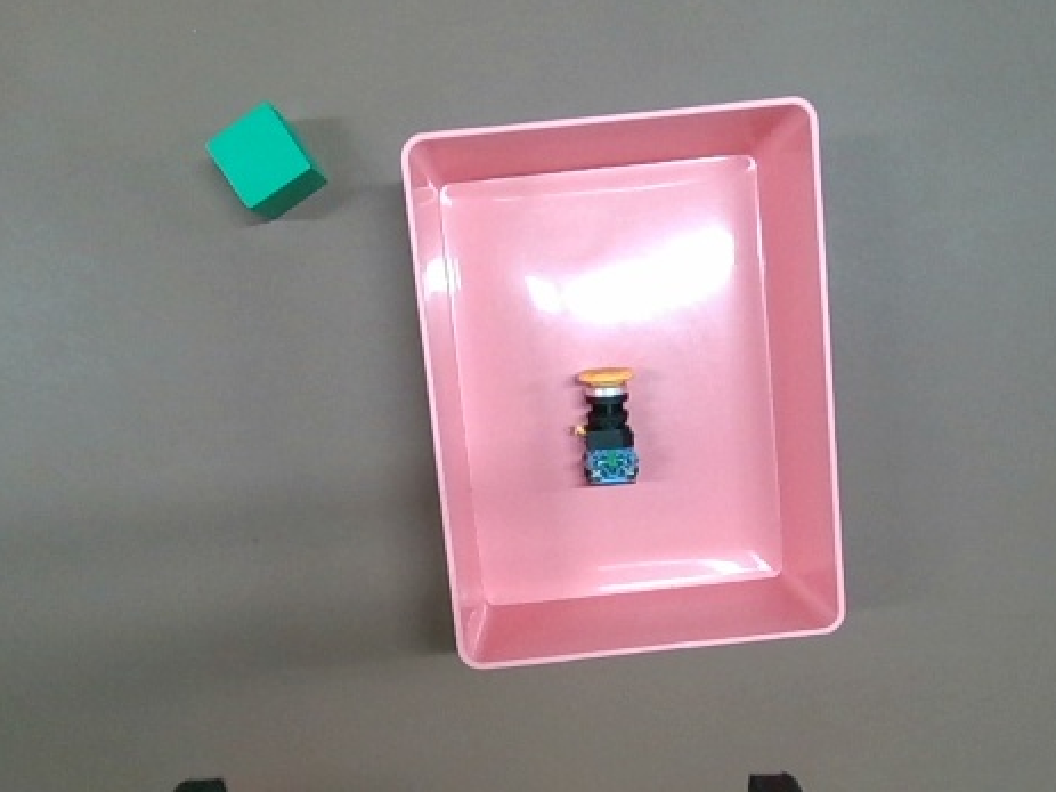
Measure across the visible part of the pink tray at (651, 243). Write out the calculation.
Physical span ≈ 32.7 cm
Opposite edges: (607, 118), (658, 650)
Span in pixels = √((658 - 607)² + (650 - 118)²) = 534 px
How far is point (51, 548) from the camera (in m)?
0.632
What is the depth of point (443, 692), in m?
0.651
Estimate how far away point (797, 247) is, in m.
0.549
